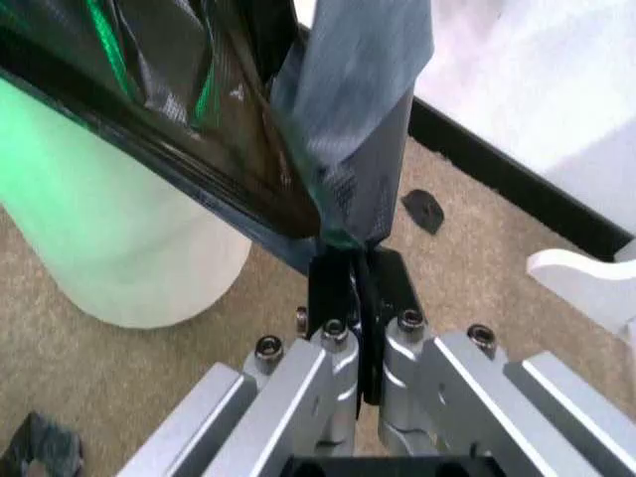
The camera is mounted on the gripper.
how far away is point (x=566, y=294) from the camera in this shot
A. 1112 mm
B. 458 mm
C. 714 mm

B. 458 mm

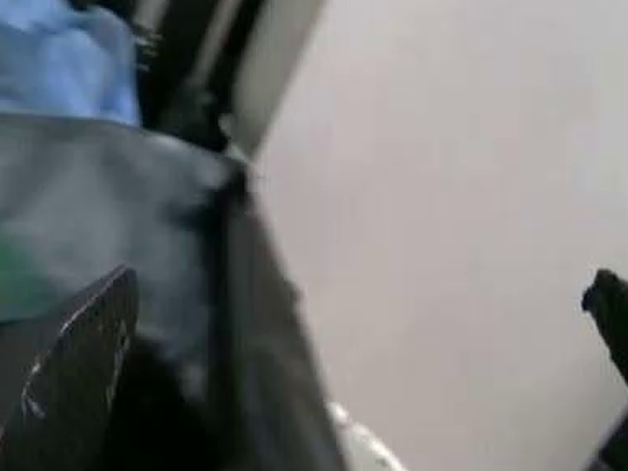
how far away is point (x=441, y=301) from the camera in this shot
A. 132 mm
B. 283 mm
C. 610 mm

C. 610 mm

